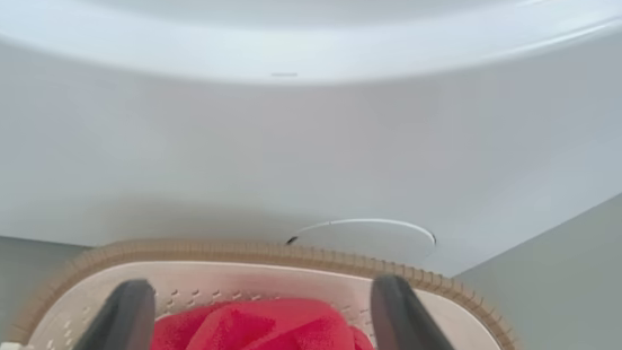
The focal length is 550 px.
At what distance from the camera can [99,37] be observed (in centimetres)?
20.2

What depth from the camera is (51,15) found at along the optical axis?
194 millimetres

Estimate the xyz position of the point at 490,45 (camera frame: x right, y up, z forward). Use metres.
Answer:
(0.068, 0.049, 0.217)

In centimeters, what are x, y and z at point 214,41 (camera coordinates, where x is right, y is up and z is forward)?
(-3.7, 5.1, 21.2)

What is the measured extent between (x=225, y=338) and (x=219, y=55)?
144 mm

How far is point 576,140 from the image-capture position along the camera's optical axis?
25.9 cm

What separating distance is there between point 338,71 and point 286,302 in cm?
13.1

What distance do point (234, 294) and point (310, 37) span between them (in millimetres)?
150

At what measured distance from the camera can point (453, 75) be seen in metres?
0.218

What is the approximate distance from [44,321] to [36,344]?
0.46 inches

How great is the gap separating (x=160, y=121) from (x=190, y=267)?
0.088 m

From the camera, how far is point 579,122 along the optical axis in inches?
9.72

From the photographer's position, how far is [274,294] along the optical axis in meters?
0.304

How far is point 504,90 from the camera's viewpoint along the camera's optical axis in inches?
8.95

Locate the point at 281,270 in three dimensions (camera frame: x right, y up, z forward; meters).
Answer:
(-0.017, -0.053, 0.301)

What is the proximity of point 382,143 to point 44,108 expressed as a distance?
14.8cm

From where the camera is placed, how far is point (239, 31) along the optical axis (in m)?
0.212

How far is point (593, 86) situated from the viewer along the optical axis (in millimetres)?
227
